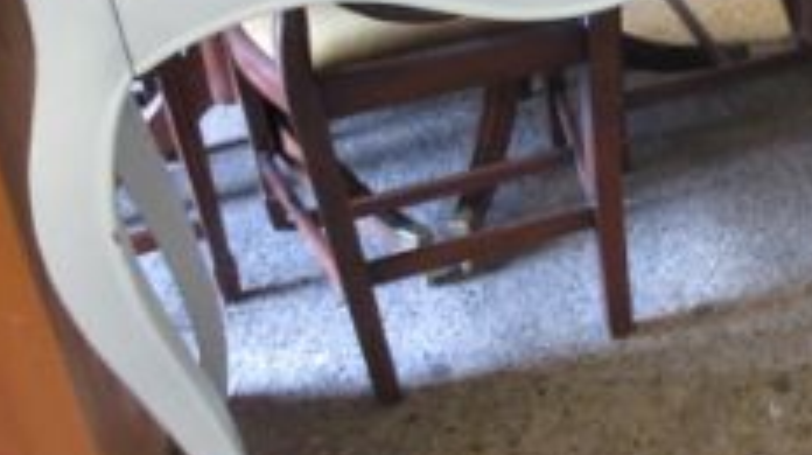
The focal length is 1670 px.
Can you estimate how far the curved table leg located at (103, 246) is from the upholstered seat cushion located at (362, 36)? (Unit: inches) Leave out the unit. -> 25.1
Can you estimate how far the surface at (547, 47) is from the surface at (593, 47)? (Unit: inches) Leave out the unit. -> 2.2
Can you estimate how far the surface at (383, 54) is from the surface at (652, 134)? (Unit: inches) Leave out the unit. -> 29.7
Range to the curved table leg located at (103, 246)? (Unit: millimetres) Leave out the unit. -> 1256
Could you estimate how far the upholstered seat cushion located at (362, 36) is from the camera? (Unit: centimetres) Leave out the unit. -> 185.8
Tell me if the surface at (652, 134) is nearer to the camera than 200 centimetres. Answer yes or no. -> No
